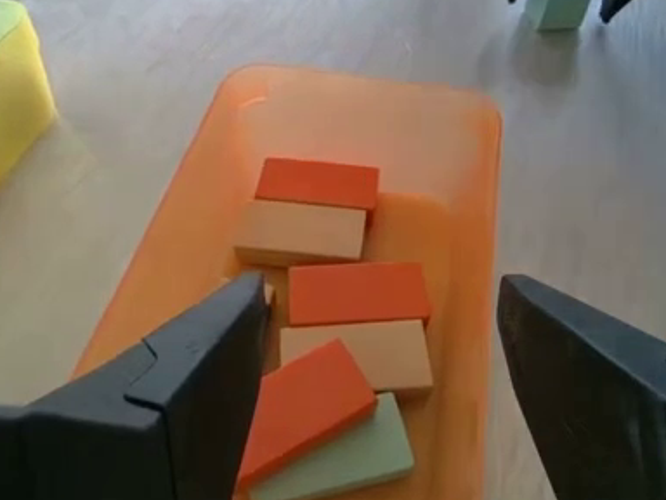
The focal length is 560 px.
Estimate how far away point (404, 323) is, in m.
0.233
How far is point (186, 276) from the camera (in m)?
0.236
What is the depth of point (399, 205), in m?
0.293
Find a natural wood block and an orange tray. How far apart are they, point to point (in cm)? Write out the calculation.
Natural wood block: at (288, 233), depth ≈ 26.2 cm
Orange tray: at (420, 131), depth ≈ 26.7 cm
Offset in the image plane ≈ 7.9 cm
Depth offset = 26.7 - 26.2 = 0.5 cm
Straight-line distance = √(offset in the image plane² + depth offset²) = √(7.9² + 0.5²) = 7.9 cm
